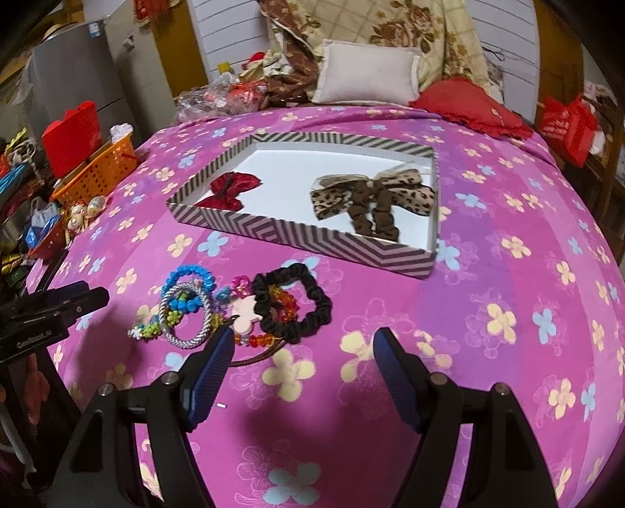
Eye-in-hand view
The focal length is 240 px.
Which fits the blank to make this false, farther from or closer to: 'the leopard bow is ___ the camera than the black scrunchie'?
closer to
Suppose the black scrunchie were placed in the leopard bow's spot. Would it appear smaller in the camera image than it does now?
yes
